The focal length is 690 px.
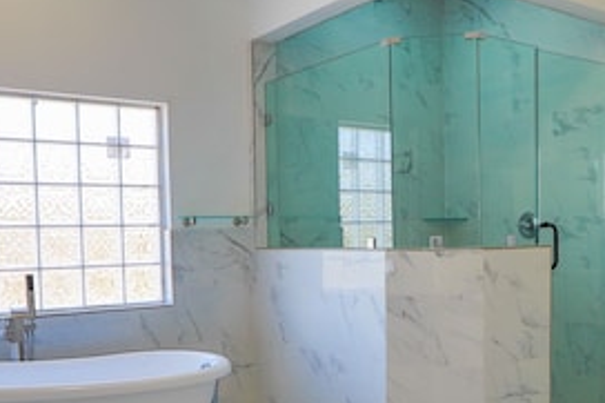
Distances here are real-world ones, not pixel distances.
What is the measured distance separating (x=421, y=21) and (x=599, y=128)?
3.88 feet

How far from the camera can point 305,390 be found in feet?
10.9

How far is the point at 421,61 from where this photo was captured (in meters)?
3.17

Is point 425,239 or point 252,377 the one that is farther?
point 252,377

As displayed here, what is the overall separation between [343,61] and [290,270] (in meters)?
1.06

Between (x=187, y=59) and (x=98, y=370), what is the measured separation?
162cm

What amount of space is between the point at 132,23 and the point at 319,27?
911 millimetres

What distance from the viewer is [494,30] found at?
3687 millimetres

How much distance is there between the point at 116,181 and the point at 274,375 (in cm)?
126

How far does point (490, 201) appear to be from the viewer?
304cm

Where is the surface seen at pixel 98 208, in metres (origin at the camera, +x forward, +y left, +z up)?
(3.53, 0.98, -0.05)

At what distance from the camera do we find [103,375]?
297cm

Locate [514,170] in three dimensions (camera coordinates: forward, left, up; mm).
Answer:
(3153, -990, 139)

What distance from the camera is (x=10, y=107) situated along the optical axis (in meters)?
3.33

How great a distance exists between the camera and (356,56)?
3.39 metres

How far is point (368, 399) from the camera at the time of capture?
9.57 feet

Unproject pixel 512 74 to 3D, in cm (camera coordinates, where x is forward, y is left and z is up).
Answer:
(318, -97, 57)

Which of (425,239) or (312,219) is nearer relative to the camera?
(425,239)

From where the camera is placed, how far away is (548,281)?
291cm

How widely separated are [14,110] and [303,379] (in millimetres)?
1813
